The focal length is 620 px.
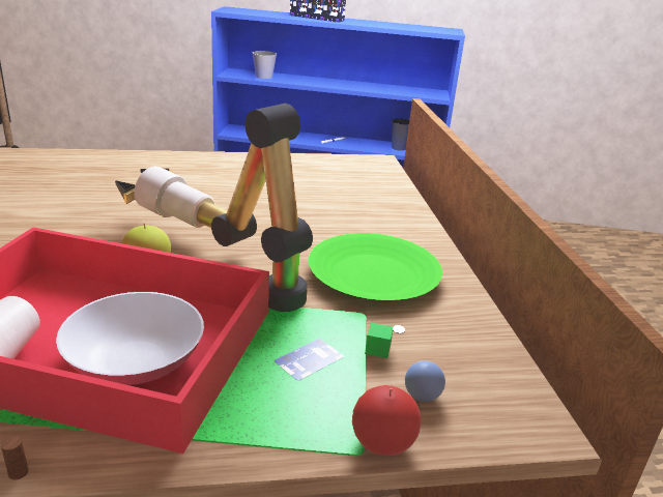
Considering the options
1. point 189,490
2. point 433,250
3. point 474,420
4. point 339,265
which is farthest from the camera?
point 433,250

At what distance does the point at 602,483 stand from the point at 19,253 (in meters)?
0.902

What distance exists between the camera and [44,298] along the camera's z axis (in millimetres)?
943

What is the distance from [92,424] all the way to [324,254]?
1.696ft

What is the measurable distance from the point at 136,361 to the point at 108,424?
0.127 m

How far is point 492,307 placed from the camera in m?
1.026

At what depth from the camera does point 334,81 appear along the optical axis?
7.510ft

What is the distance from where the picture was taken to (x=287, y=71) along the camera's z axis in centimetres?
233.4

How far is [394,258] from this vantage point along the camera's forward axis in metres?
1.140

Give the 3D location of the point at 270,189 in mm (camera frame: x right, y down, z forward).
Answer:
(-88, -85, 897)

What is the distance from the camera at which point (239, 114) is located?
2434mm

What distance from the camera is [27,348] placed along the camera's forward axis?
0.837 metres

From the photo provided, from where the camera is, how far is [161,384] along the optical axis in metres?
0.793

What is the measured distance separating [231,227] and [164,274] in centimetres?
14.4

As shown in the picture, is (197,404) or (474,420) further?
(474,420)

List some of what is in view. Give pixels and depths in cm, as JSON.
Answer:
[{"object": "card", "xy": [309, 359], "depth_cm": 86.3}, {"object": "bowl", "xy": [131, 337], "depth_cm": 86.7}, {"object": "ball", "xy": [425, 381], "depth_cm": 78.0}, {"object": "cube", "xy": [378, 340], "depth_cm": 86.8}]

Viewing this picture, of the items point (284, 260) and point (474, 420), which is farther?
point (284, 260)

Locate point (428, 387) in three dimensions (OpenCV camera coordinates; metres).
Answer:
(0.123, 0.176, 0.779)
